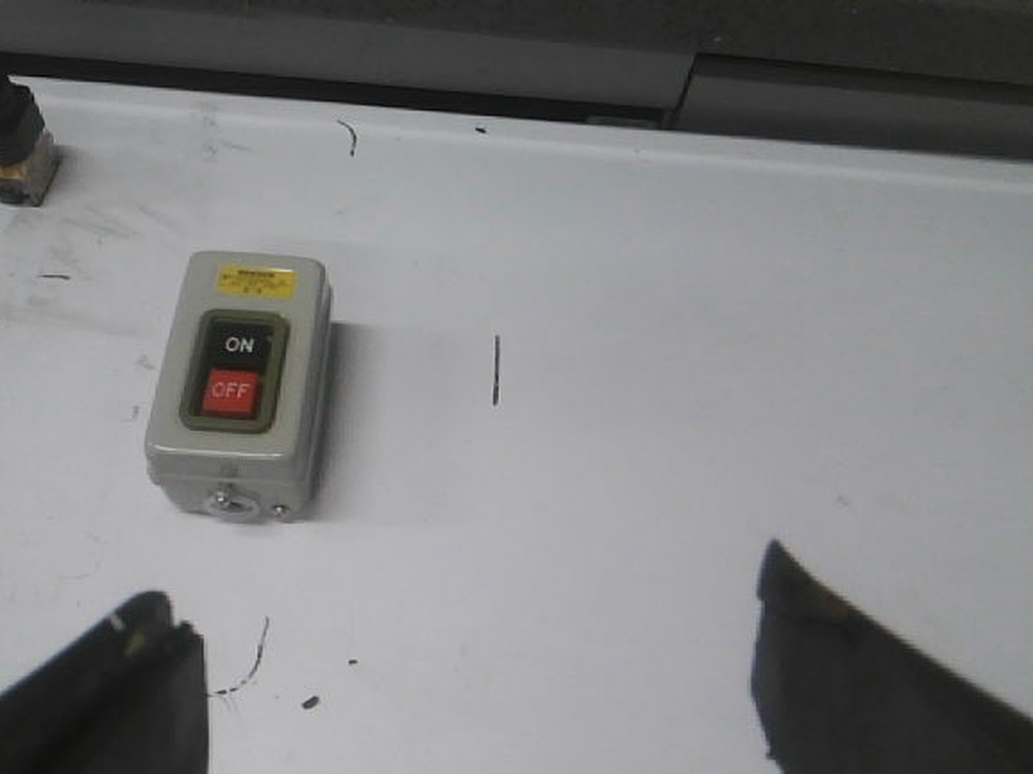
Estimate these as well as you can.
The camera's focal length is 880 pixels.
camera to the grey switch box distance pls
0.320 m
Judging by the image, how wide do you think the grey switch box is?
0.060 m
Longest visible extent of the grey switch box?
0.105 m
